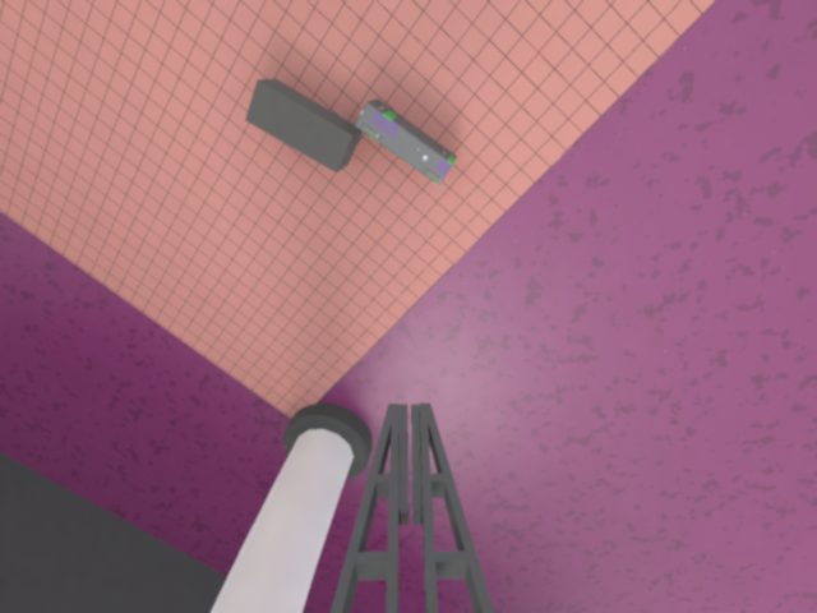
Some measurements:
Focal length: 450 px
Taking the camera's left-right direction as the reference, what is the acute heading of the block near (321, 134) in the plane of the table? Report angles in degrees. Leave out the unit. 28
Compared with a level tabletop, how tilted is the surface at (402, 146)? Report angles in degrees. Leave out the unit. 0
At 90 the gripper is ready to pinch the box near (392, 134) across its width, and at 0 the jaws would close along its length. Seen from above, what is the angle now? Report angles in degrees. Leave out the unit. 34
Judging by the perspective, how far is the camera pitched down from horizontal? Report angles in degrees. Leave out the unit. 60
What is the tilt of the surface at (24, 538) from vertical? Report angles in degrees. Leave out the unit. 0
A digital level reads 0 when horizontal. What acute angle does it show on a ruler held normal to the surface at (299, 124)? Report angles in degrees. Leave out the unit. 90
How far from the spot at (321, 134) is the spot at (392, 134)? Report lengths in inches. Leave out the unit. 1.9
